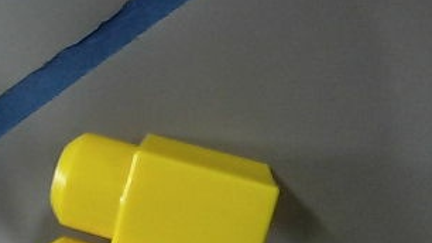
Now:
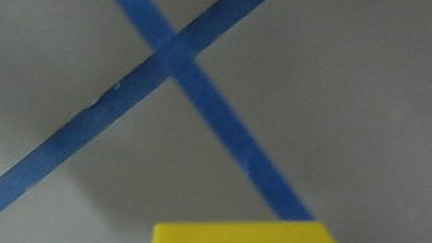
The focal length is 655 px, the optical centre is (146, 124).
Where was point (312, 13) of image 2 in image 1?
out of view
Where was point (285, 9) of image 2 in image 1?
out of view
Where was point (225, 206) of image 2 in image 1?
out of view
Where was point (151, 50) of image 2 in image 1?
out of view
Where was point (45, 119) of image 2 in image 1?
out of view
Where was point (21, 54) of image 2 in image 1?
out of view
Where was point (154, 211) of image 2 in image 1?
out of view
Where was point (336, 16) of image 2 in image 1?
out of view
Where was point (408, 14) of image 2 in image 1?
out of view
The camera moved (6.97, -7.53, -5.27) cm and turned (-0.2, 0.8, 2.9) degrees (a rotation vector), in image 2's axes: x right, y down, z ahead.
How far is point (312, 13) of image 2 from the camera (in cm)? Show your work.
Match in image 1: out of view, so can't triangulate
Estimated depth ≈ 22.1 cm
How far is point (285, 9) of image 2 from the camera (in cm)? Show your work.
Match in image 1: out of view, so can't triangulate
Estimated depth ≈ 22.2 cm
